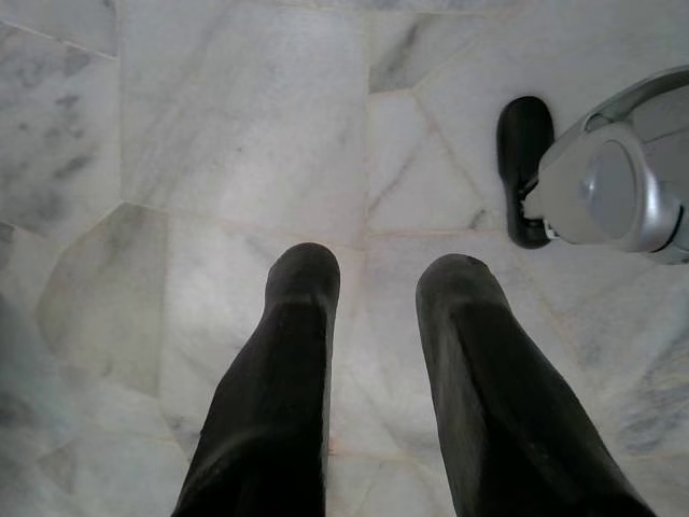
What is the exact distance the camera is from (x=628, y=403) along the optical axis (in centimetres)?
63.3

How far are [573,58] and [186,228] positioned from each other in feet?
1.908

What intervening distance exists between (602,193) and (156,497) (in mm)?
919

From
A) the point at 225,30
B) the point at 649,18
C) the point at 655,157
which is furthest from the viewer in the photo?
the point at 225,30

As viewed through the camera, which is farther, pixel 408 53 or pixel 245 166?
pixel 245 166

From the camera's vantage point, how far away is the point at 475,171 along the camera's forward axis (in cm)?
58.9

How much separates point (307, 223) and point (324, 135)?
0.128 meters

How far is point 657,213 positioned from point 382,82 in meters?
0.432

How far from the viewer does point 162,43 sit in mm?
622

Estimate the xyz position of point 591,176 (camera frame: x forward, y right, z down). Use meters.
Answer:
(0.275, 0.153, -0.049)

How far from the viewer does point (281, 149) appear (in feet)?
2.063

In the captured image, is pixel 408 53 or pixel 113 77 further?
pixel 113 77

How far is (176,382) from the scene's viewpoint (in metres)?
0.753

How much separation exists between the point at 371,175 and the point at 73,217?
49.0 centimetres

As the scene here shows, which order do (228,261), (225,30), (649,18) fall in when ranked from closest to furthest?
1. (649,18)
2. (225,30)
3. (228,261)

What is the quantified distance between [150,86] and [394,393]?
1.929 feet

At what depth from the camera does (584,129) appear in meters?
0.291

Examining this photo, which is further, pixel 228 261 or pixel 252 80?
pixel 228 261

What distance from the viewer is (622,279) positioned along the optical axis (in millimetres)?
591

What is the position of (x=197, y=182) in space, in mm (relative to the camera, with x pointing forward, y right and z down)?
(660, -226, -108)

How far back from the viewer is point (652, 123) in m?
0.224

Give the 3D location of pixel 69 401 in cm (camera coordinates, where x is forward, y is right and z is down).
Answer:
(82.2, -52.5, 27.6)

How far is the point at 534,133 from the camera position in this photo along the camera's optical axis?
552mm
